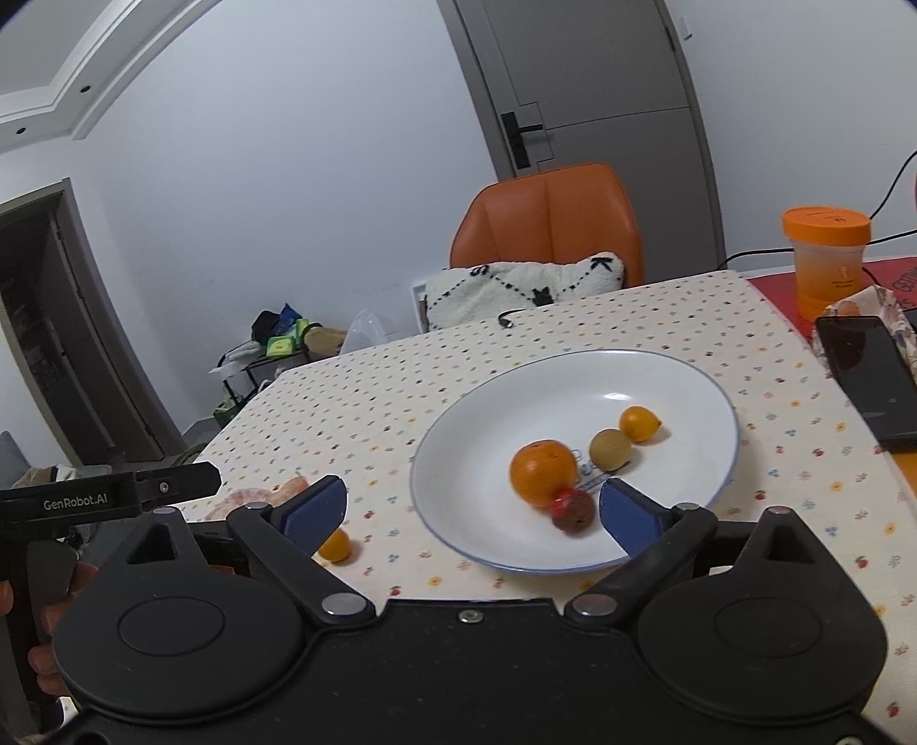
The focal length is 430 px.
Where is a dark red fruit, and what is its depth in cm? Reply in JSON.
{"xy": [573, 509], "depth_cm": 21.6}
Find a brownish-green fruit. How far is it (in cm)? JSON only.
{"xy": [611, 449], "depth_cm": 25.1}
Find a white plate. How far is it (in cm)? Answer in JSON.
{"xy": [493, 396], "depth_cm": 33.7}
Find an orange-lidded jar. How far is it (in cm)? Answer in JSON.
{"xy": [826, 258], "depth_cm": 28.4}
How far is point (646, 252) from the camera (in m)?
1.64
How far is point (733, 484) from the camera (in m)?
0.22
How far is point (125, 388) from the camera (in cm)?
218.8
